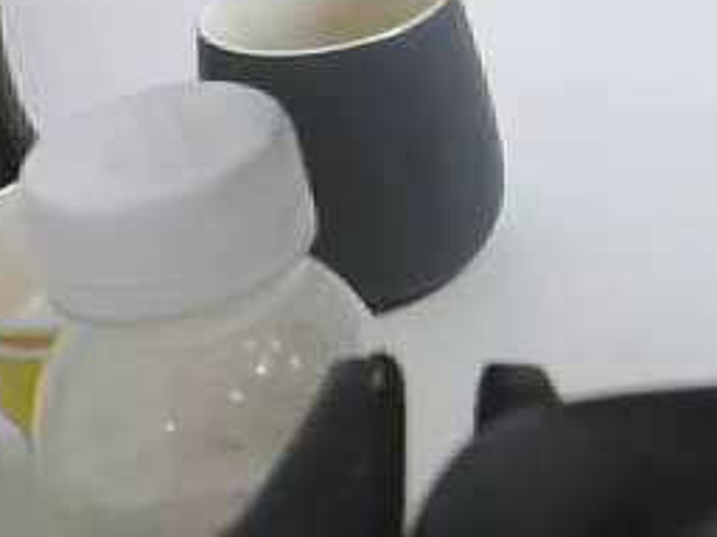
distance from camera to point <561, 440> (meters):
0.076
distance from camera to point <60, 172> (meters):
0.193
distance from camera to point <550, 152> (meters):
0.472
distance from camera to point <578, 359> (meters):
0.373
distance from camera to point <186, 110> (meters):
0.205
